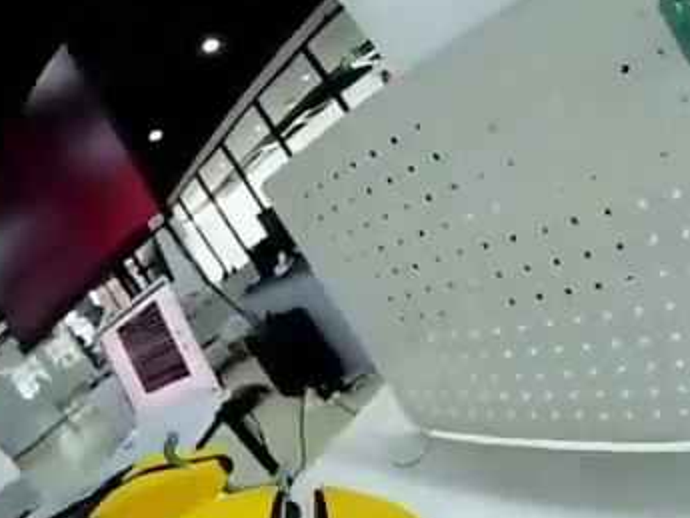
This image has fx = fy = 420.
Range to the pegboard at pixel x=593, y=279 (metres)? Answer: 0.26
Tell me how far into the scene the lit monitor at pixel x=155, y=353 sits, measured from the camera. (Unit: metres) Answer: 0.77
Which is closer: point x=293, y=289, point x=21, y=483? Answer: point x=21, y=483
